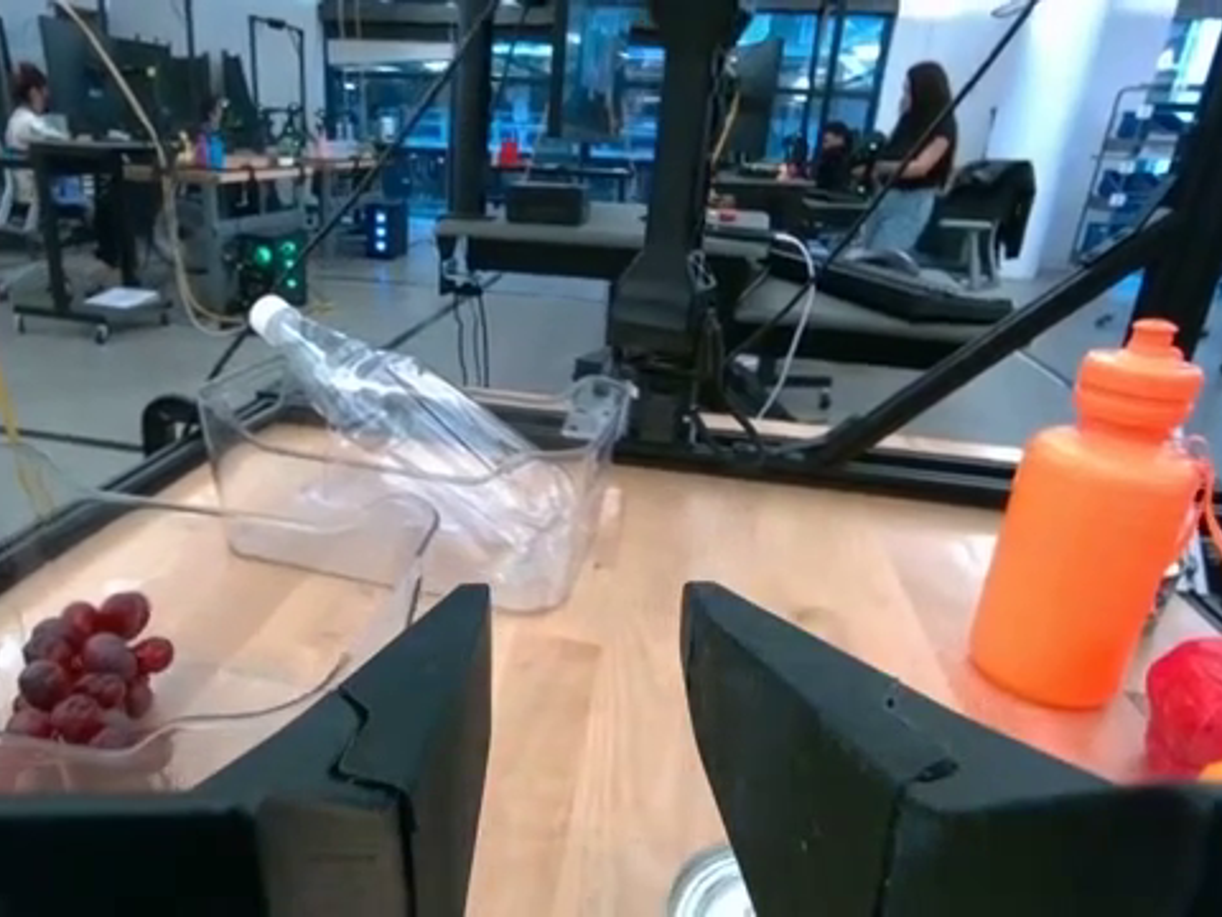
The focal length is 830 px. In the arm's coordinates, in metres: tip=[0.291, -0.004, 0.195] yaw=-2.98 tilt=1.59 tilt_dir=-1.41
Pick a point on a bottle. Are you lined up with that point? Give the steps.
Bottle: at (1098, 523)
Spot straight below the gripper: below the image
Gap right in the image ≈ 0.275 m
Gap up in the image ≈ 0.262 m
Image right, in the arm's axes = (cos(yaw), sin(yaw)) = (cos(-2.98), sin(-2.98)) = (-0.987, -0.161)
Image up, in the arm's axes = (-sin(yaw), cos(yaw)) = (0.161, -0.987)
Move = gap right × image right + gap up × image up = 0.275 × (-0.987, -0.161) + 0.262 × (0.161, -0.987) = (-0.229, -0.303) m
Goal = tip + move = (0.291, -0.004) + (-0.229, -0.303) = (0.062, -0.307) m
Distance to move = √((-0.229)² + (-0.303)²) = 0.380 m
Lined up (within 0.02 m)? 0.380 ≥ 0.02, so no
